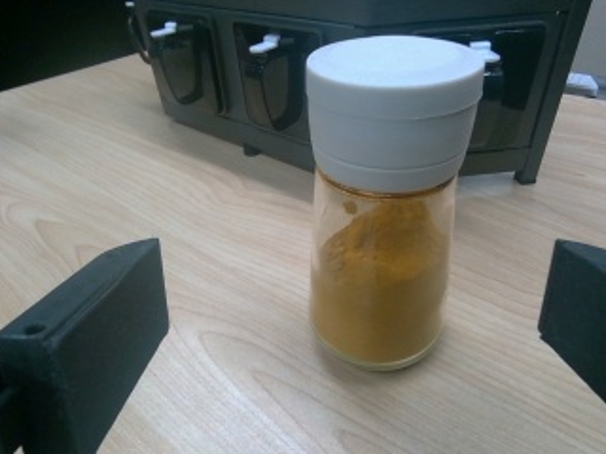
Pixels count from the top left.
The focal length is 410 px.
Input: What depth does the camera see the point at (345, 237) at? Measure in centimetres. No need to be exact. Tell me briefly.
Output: The point at (345, 237) sits 18 centimetres from the camera.
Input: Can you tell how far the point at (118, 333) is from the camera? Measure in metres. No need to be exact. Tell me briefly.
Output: From the lens, the point at (118, 333) is about 0.08 metres away.
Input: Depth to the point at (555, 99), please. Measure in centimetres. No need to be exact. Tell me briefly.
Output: In this image, the depth of the point at (555, 99) is roughly 31 centimetres.
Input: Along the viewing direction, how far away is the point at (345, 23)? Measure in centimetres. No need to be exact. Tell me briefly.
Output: The point at (345, 23) appears at a camera distance of 28 centimetres.
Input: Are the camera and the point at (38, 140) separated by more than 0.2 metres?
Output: yes
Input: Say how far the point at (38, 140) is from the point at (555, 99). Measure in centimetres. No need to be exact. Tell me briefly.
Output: Measured point to point, the point at (38, 140) and the point at (555, 99) are 52 centimetres apart.
